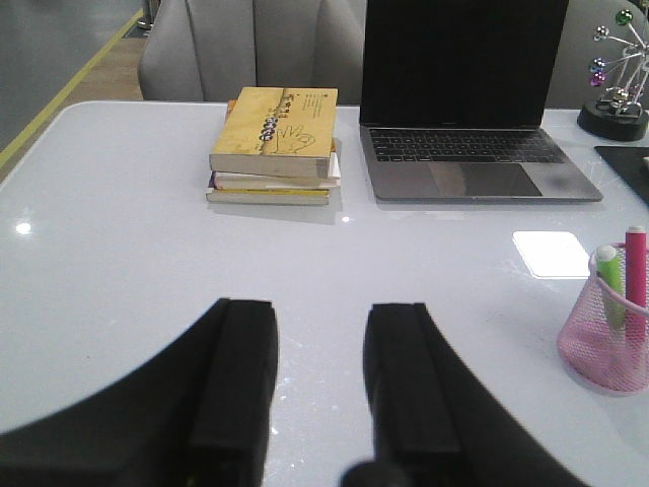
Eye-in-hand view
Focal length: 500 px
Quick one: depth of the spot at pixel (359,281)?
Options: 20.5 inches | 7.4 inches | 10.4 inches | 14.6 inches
20.5 inches
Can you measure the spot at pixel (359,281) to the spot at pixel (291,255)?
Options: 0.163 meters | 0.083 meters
0.083 meters
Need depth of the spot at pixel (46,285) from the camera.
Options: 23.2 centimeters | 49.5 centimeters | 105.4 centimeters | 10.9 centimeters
49.5 centimeters
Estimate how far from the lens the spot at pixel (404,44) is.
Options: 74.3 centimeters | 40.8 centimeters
74.3 centimeters
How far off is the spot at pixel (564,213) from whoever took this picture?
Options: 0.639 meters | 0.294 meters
0.639 meters
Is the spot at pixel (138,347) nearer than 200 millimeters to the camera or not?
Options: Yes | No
No
